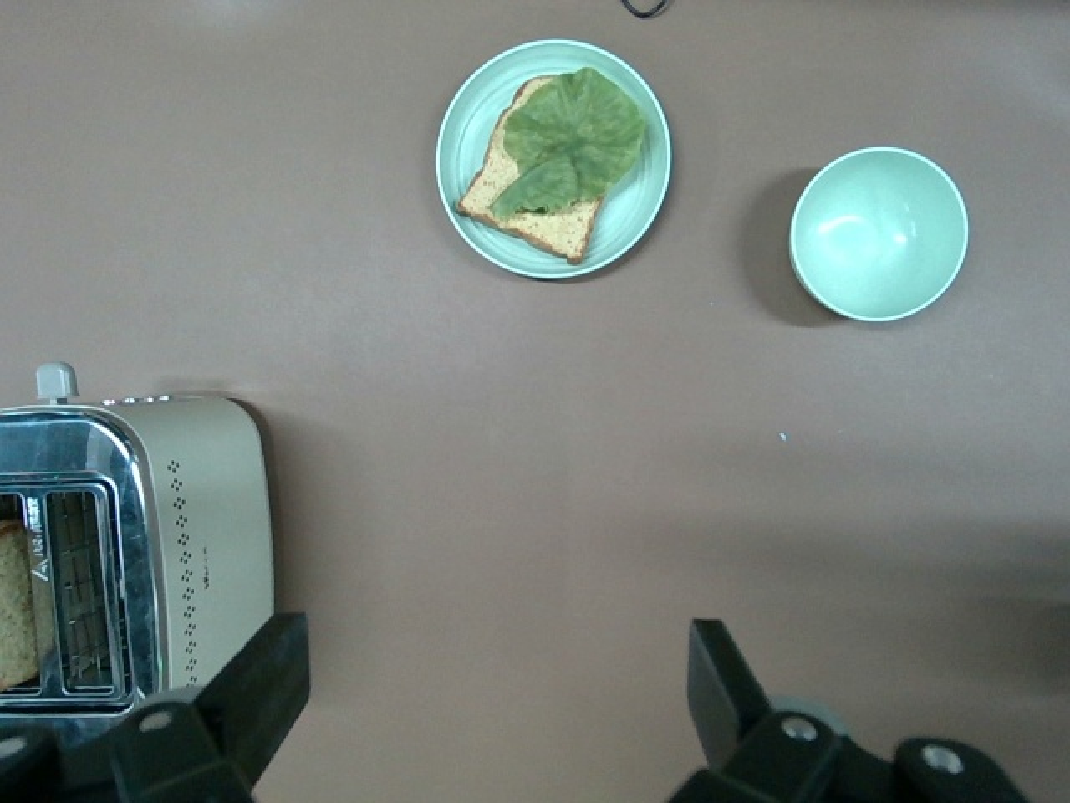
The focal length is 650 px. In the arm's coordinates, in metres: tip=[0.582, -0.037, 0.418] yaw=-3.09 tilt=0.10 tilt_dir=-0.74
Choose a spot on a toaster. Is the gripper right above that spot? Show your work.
Toaster: pixel (136, 494)
Going straight down, the gripper lands at: (562, 467)
Gap right in the picture ~ -0.279 m
Gap up in the picture ~ 0.005 m (as if seen from straight overhead; perspective puts the point's pixel below the landing spot)
Picture right, in the arm's axes = (cos(yaw), sin(yaw)) = (cos(-3.09), sin(-3.09)) = (-0.999, -0.052)
Picture up, in the arm's axes = (-sin(yaw), cos(yaw)) = (0.052, -0.999)
Move = gap right * picture right + gap up * picture up = -0.279 * (-0.999, -0.052) + 0.005 * (0.052, -0.999) = (0.279, 0.010) m
Target = tip + move = (0.582, -0.037) + (0.279, 0.010) = (0.861, -0.027) m
Distance to move = sqrt(0.279**2 + 0.010**2) = 0.279 m
Lined up (within 0.02 m)? 0.279 >= 0.02, so no
